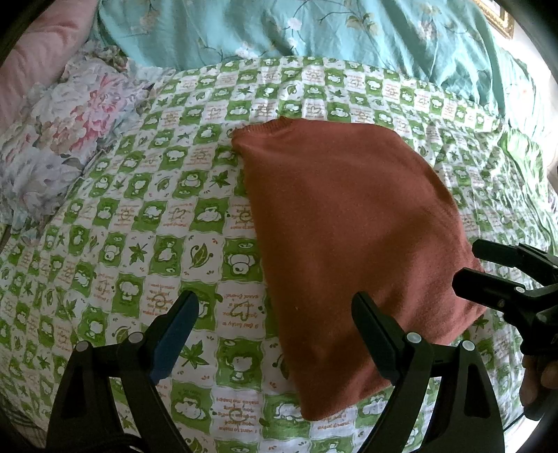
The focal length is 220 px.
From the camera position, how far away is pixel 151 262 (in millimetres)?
201

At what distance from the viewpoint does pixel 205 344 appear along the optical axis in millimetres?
163

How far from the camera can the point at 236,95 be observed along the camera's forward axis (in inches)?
12.02

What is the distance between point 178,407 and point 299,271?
16.3 cm

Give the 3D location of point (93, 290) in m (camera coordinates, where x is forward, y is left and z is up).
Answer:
(0.178, 0.209, -0.064)

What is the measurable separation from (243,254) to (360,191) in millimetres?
128

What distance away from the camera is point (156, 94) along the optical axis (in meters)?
0.32

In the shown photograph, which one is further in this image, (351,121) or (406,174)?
(351,121)

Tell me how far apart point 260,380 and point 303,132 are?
27.0 cm

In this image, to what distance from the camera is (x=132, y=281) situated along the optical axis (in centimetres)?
18.9

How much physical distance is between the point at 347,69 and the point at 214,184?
334 mm

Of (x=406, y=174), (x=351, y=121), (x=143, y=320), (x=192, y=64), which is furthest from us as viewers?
(x=192, y=64)

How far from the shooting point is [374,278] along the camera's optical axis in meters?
0.15

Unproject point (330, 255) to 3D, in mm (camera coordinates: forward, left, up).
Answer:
(165, -44, -17)

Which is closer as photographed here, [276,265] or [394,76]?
[276,265]

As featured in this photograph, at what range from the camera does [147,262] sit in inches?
7.90

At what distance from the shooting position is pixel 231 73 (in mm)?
326

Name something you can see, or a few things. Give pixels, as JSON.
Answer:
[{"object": "flowered pillow", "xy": [59, 139]}, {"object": "teal floral quilt", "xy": [314, 31]}]
